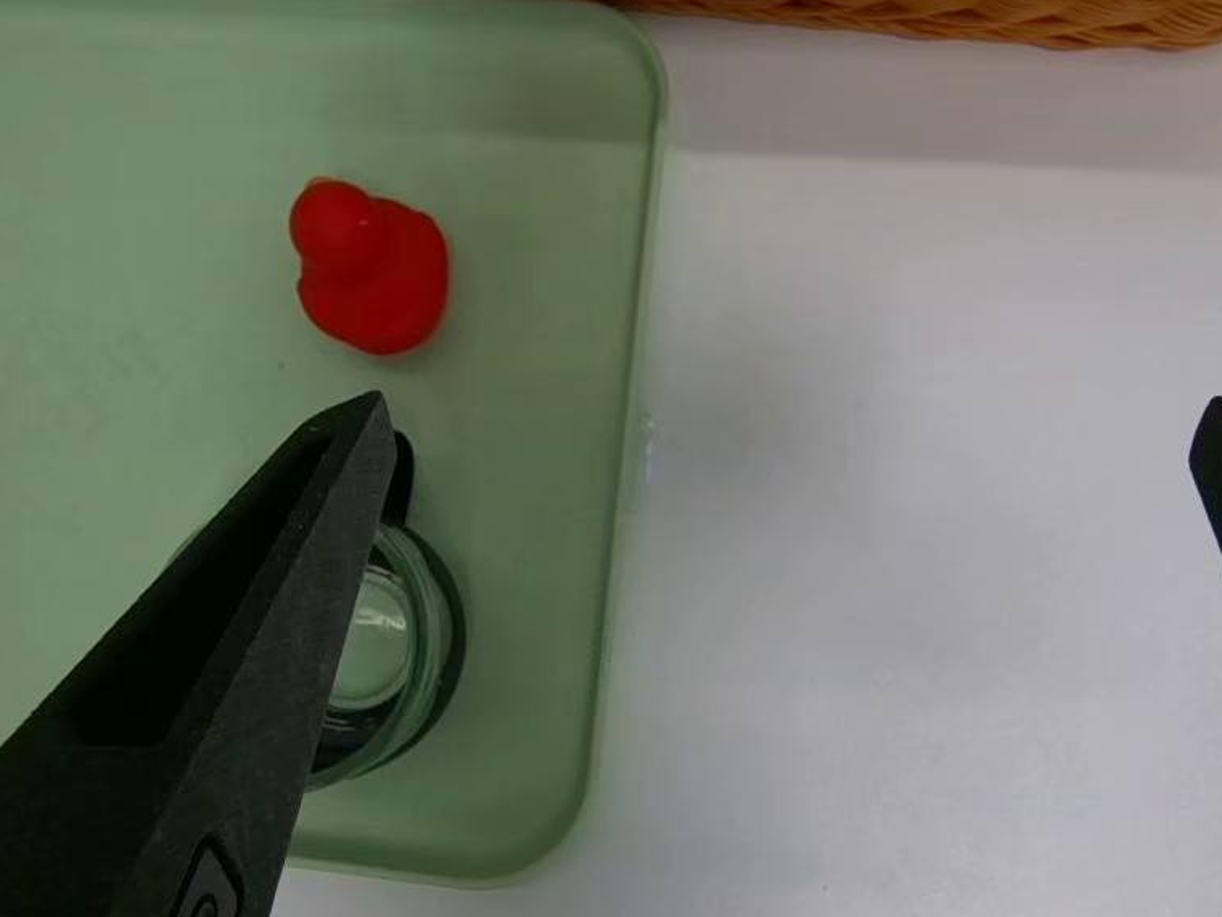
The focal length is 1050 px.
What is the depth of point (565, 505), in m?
0.316
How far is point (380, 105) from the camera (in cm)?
34.0
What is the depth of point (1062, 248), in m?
0.319
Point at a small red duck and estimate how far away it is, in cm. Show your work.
Position in the image: (372, 243)
Edge pixels: (292, 242), (445, 301)
Size in pixels = √((445 − 292)² + (301 − 242)²) = 164 px
Real size ≈ 4.5 cm
Distance from the camera = focal length × real size / size in pixels = 1050 × 4.5 / 164 = 28.8 cm
